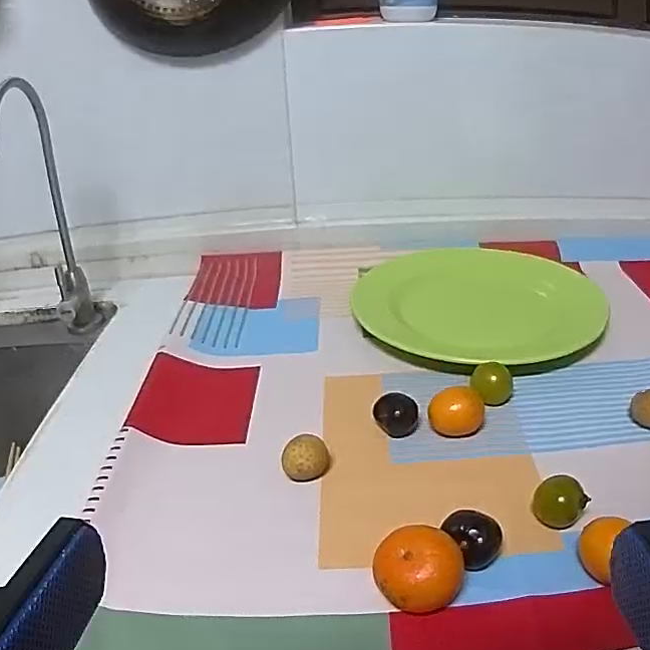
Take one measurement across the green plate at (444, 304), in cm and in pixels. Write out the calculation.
True size ≈ 21.4 cm
Edge pixels: (351, 307), (607, 307)
Size in pixels = 607 - 351 = 256 px
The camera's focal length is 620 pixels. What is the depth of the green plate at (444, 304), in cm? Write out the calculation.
Depth = focal length * true size / size in pixels = 620 * 21.4 / 256 = 51.8 cm
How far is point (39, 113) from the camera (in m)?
0.467
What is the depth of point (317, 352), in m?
0.478
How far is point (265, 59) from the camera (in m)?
0.546
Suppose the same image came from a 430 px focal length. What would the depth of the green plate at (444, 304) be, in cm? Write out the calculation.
Depth = focal length * true size / size in pixels = 430 * 21.4 / 256 = 35.9 cm
